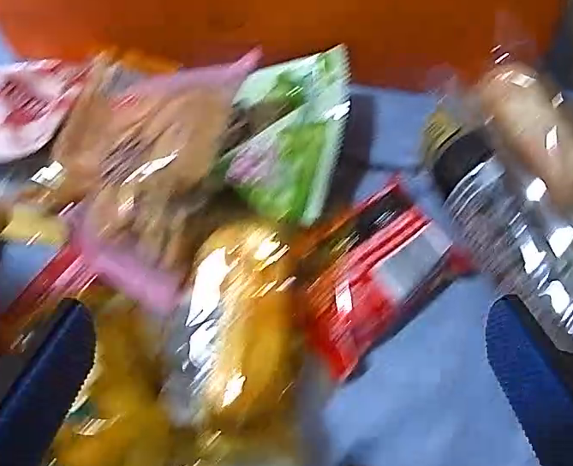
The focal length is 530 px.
[request] Would you say the point at 393,405 lies more than 100 mm from where the camera is? (Y/N)
[reply] Y
[request] Estimate the camera's range to the point at 61,135. Answer in millimeters.
[reply] It's roughly 246 mm from the lens.
[request] Of the two, the point at 319,331 and the point at 532,250, which is closest to the camera?
[reply] Looks like the point at 532,250.
[request] How far from the camera would you say the point at 345,155 is? Answer in millimeters.
[reply] 264 mm, roughly.
[request] What is the Euclidean distance between the point at 61,135 and the point at 319,331? Answer in millimeters.
[reply] ~157 mm
[request] Does the gap between the lens and the point at 289,115 exceed 100 mm? (Y/N)
[reply] Y
